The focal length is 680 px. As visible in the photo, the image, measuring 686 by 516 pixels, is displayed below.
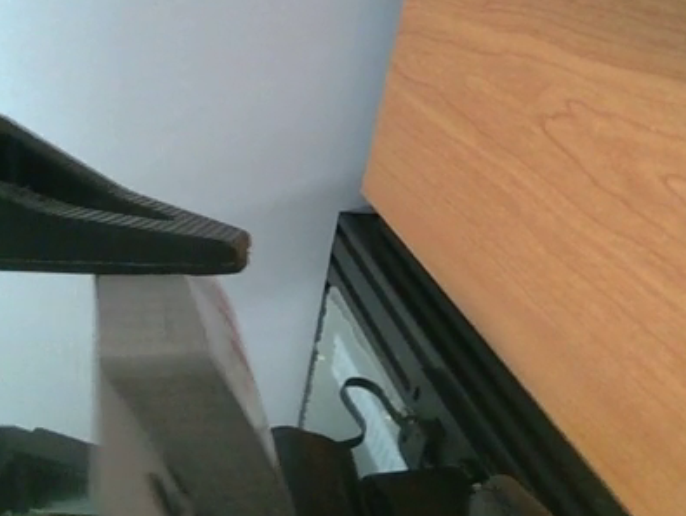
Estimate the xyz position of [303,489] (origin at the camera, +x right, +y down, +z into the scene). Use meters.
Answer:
(-0.019, 0.107, 0.312)

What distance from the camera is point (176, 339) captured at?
0.09m

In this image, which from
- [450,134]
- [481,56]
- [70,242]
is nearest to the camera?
[70,242]

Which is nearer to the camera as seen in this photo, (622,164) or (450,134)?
(622,164)

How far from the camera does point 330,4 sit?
20.29 inches

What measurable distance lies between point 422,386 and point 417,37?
0.23 metres

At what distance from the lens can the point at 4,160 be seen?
0.15 meters

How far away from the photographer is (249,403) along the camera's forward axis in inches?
3.43

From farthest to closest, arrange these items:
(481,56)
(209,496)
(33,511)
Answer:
(481,56) → (33,511) → (209,496)

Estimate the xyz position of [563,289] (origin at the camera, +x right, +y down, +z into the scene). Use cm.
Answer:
(10.0, 1.4, 31.1)

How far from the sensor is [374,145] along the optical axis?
1.710 feet

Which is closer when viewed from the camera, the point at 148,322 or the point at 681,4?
the point at 148,322

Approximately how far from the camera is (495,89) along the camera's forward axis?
366mm

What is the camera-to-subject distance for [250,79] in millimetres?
526

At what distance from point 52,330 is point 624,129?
48.6 cm

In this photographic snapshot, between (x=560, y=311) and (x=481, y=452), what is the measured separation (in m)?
0.10

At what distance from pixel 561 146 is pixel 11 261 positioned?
25.9 centimetres

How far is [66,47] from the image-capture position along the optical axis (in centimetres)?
47.7

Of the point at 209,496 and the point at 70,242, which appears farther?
the point at 70,242

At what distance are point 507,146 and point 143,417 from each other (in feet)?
1.00

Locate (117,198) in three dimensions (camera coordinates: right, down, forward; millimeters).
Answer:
(-47, -12, 142)

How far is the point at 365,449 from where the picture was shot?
520 millimetres

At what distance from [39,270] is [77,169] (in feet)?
0.13
